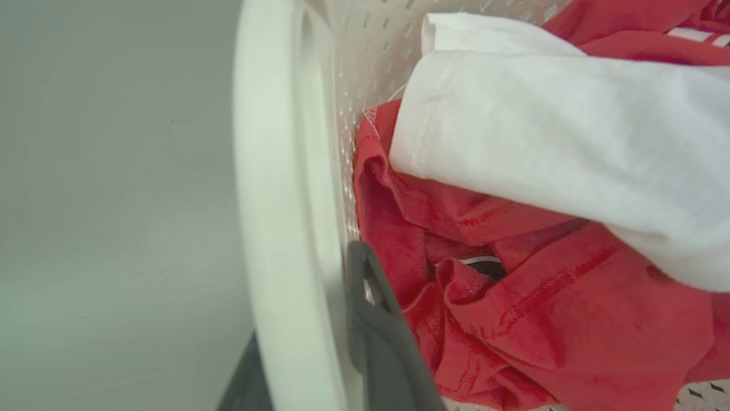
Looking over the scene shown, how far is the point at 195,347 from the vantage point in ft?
1.007

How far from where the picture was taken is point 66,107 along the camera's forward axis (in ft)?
1.110

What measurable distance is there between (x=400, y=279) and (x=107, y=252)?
0.278m

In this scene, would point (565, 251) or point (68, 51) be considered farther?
point (68, 51)

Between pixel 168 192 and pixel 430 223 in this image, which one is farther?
pixel 168 192

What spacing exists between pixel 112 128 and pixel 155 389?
231 millimetres

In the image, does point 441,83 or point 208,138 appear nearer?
point 441,83

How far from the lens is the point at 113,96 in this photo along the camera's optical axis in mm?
346

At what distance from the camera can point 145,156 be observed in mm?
344

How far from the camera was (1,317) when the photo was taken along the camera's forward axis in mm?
306

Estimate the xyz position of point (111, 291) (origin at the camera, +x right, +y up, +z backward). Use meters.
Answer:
(-0.218, -0.074, -0.322)

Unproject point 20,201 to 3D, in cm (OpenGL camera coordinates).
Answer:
(-30.1, 0.5, -32.2)

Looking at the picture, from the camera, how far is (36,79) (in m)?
0.336

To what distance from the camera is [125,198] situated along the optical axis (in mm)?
335

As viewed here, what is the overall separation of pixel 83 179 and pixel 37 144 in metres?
0.052

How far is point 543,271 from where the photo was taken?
0.159 meters

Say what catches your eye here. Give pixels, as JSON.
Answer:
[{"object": "white garment", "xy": [608, 150]}]

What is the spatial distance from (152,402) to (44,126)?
0.849 ft
